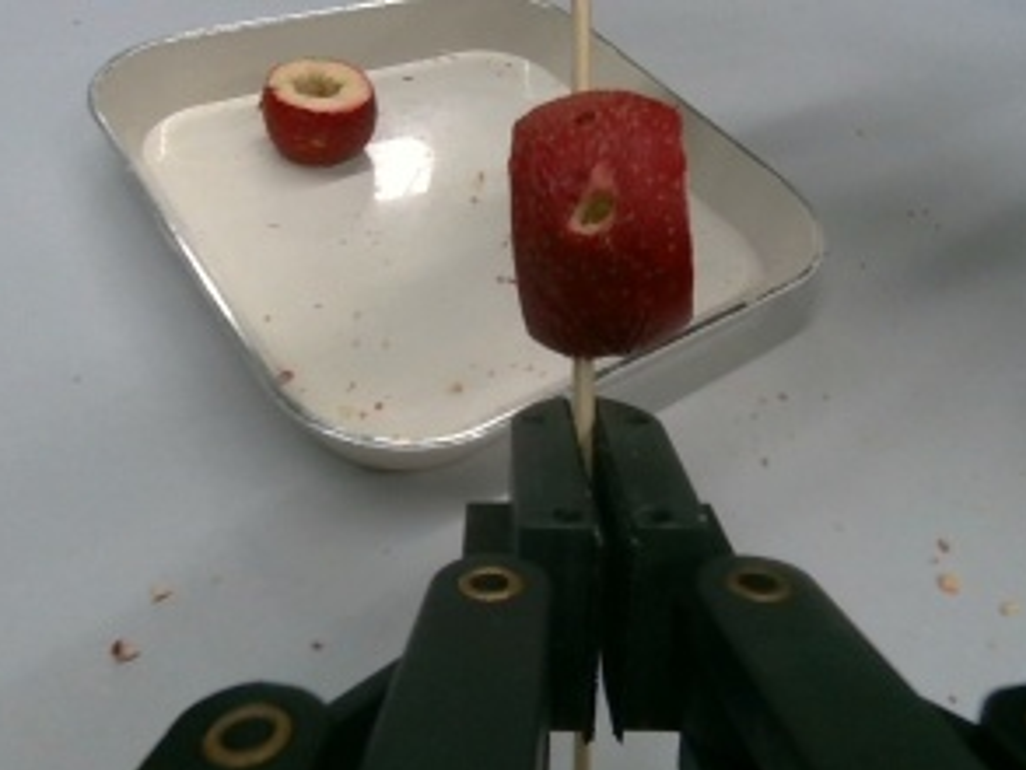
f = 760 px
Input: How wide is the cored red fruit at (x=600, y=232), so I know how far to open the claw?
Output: 1.9 centimetres
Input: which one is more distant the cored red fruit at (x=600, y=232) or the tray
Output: the tray
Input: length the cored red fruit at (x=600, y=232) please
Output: 2.9 centimetres
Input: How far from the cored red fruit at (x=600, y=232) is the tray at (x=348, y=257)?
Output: 11.8 centimetres
